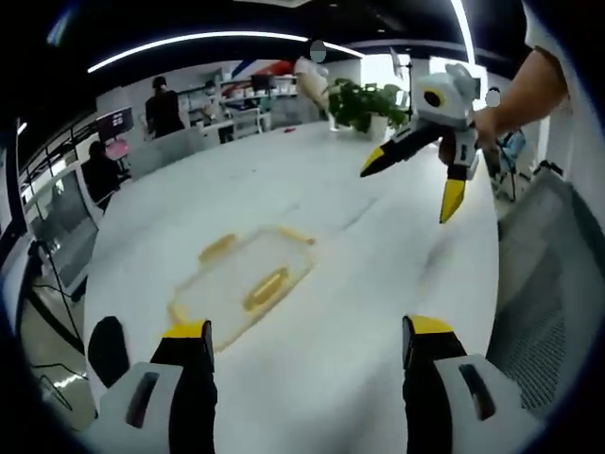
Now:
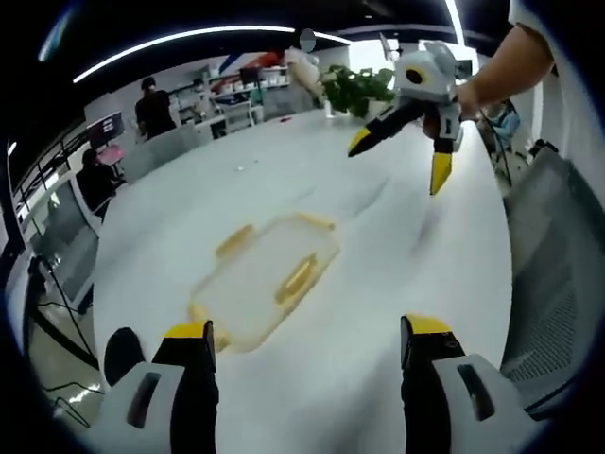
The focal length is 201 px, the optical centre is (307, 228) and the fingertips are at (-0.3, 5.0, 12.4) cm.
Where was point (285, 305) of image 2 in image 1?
[253, 312]
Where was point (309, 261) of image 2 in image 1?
[279, 274]
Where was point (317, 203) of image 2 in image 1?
[302, 218]
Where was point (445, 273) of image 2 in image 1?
[425, 296]
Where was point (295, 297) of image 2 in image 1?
[264, 306]
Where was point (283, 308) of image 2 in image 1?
[251, 315]
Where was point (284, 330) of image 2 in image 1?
[251, 336]
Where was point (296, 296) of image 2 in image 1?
[265, 305]
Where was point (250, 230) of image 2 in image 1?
[233, 239]
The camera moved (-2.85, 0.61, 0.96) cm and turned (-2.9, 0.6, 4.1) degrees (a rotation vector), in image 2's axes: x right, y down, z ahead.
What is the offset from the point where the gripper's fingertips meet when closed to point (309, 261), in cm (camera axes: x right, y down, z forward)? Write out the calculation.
In image 1: (279, 274)
Lens distortion: small
With the camera's turn undone = (279, 274) rotated by (2.9, -0.6, -4.1) degrees = (280, 265)
Parallax in x = 280 - 309 = -29 px
Pixels from centre = 280 - 307 = -27 px
Depth = (focal length · move right - pixels from centre · move ahead) / parallax = (201 · (-2.85) - (-27) · 0.96) / (-29) = (-572.85 - (-25.92)) / (-29) = -546.93 / (-29) = 18.9 cm
Right of the camera = (x - centre x) · depth / focal length = (309 - 307) · 18.9 / 201 = 0.2 cm
Down from the camera = (y - centre y) · depth / focal length = (261 - 228) · 18.9 / 201 = 3.1 cm
From the fingertips = (right, down, depth) - fingertips = (0.2, 3.1, 18.9) - (-0.3, 5.0, 12.4) = (0.5, -1.9, 6.5) cm
Is that point where the fingertips would close? no
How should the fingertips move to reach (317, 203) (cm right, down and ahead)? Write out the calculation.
In image 1: (302, 218)
Lens distortion: small
With the camera's turn undone = (302, 218) rotated by (2.9, -0.6, -4.1) degrees = (299, 208)
Parallax in x = 299 - 317 = -18 px
Pixels from centre = 299 - 307 = -8 px
Depth = (focal length · move right - pixels from centre · move ahead) / parallax = (201 · (-2.85) - (-8) · 0.96) / (-18) = (-572.85 - (-7.68)) / (-18) = -565.17 / (-18) = 31.4 cm
Right of the camera = (x - centre x) · depth / focal length = (317 - 307) · 31.4 / 201 = 1.6 cm
Down from the camera = (y - centre y) · depth / focal length = (203 - 228) · 31.4 / 201 = -3.9 cm
From the fingertips = (right, down, depth) - fingertips = (1.6, -3.9, 31.4) - (-0.3, 5.0, 12.4) = (1.9, -8.9, 19.0) cm
Is that point where the fingertips would close? no
